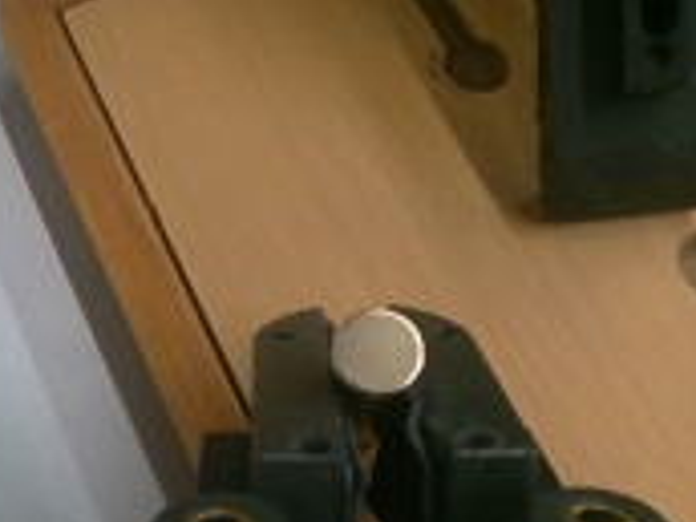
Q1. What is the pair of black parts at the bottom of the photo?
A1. The pair of black parts is the set of fingers of a gripper.

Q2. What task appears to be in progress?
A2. The gripper appears to be holding a small round-ended part, possibly to insert it somewhere, although the destination is not clear.

Q3. Find the distance between the small peg at pixel (378, 354) and the camera. Answer in m. Answer in JSON.
A3. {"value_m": 0.081}

Q4. From the small peg at pixel (378, 354), how far is the surface at (224, 309) (m)? Answer in JSON.
A4. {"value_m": 0.026}

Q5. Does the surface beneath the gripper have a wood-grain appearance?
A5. Yes, the surface beneath the gripper has a wood-grain appearance.

Q6. ok so the surface at (637, 139) and the surface at (232, 26), which one is further away from the camera in this shot
Answer in JSON.
A6. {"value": "surface at (232, 26)"}

